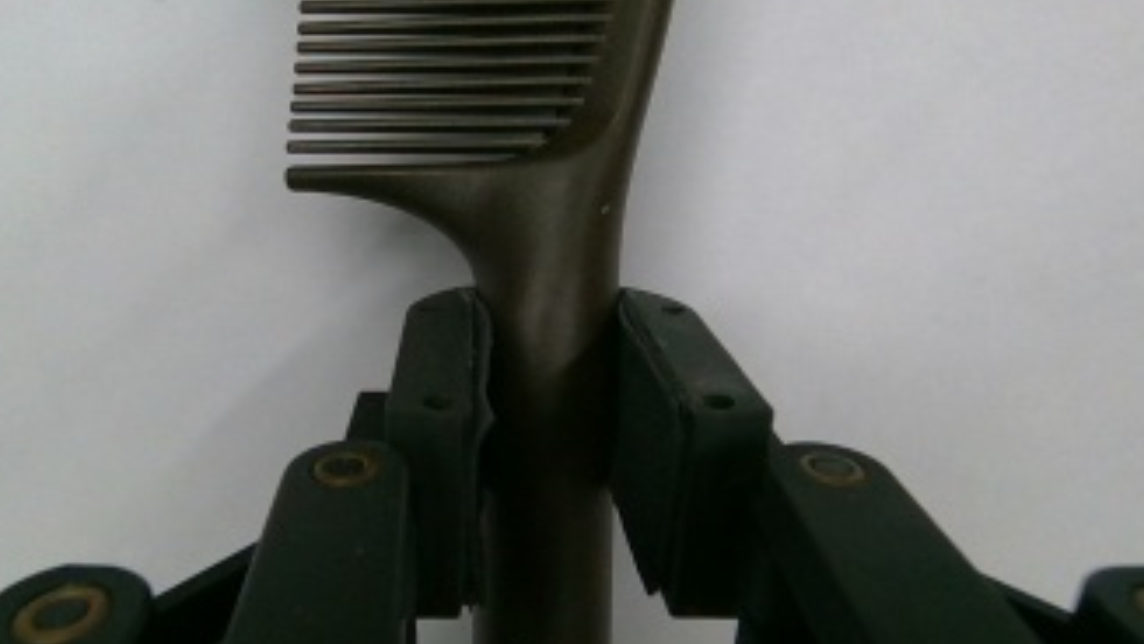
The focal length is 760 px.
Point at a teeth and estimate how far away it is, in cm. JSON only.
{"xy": [453, 19], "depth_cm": 9.2}
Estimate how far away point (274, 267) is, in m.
0.124
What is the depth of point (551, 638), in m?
0.092
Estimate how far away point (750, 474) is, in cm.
7.5
